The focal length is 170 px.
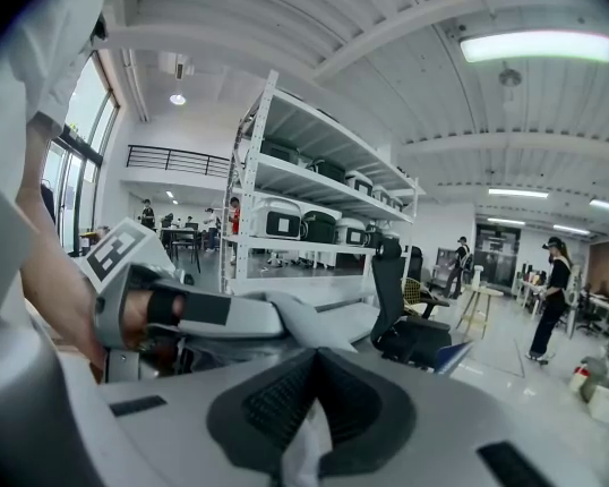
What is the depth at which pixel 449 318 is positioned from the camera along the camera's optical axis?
84.08 inches

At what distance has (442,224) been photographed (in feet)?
13.798

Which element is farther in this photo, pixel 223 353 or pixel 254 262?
pixel 254 262

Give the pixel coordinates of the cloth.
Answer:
[301, 468]

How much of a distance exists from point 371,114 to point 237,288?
102.42 inches

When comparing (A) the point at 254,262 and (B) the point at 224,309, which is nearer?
(B) the point at 224,309

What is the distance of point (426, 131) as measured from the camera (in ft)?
6.627

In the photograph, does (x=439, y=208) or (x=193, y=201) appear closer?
(x=439, y=208)

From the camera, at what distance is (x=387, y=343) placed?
37.59 inches

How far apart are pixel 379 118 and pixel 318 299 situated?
2.591 metres

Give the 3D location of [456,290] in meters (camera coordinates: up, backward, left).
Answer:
(-1.109, -3.250, -3.807)

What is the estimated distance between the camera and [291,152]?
104.0 centimetres

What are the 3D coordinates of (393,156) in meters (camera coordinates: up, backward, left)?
(1.347, -2.289, -1.319)

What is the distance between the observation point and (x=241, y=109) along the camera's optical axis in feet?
10.946

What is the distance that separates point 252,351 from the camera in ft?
0.350

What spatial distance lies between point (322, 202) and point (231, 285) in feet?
3.686

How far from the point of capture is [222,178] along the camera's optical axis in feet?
19.920

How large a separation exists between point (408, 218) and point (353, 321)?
4.404ft
